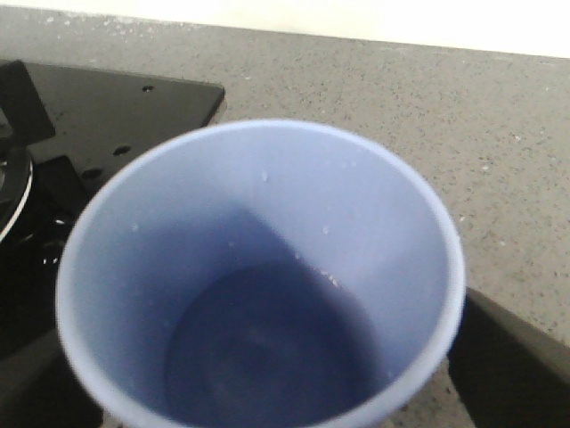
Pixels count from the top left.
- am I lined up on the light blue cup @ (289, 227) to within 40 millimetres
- yes
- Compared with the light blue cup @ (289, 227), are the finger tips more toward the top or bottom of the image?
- bottom
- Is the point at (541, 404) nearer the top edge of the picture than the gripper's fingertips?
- no
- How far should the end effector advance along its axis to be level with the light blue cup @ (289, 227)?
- 2.9 centimetres
